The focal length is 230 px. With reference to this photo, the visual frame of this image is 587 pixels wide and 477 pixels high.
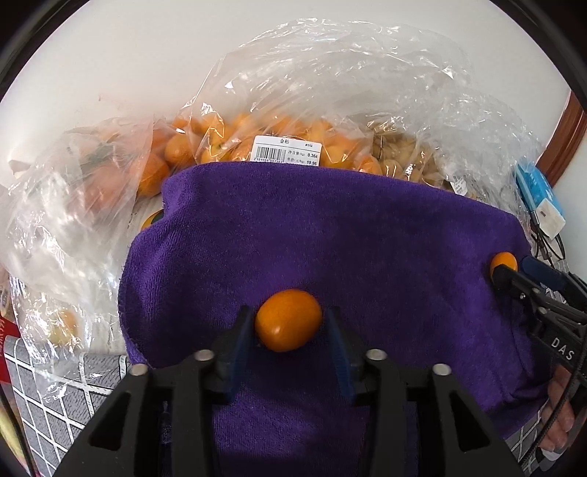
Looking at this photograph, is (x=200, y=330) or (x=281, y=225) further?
(x=281, y=225)

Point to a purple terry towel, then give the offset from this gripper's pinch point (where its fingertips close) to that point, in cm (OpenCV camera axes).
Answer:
(330,235), offset (2.9, -4.8, 2.7)

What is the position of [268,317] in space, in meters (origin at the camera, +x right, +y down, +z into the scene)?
(-0.010, 0.030, 0.103)

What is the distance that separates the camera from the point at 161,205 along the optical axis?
0.569ft

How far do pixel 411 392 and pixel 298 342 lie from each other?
57 mm

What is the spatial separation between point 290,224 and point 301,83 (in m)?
0.135

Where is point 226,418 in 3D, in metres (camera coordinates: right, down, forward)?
(-0.035, 0.090, 0.096)

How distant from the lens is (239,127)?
0.556 feet

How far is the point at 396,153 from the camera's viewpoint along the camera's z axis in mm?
183

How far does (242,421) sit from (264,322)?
0.199 feet

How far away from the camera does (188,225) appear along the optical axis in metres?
0.126

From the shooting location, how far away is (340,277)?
14.4 centimetres

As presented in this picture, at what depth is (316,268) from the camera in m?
0.146

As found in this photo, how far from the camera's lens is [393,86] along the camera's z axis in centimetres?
16.7

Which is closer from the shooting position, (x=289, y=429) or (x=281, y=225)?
(x=289, y=429)

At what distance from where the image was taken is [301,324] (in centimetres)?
10.2

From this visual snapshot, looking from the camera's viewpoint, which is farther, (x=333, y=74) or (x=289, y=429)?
(x=333, y=74)

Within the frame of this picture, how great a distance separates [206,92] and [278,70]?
0.216ft

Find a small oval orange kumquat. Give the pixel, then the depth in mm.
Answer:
(288, 319), 101 mm
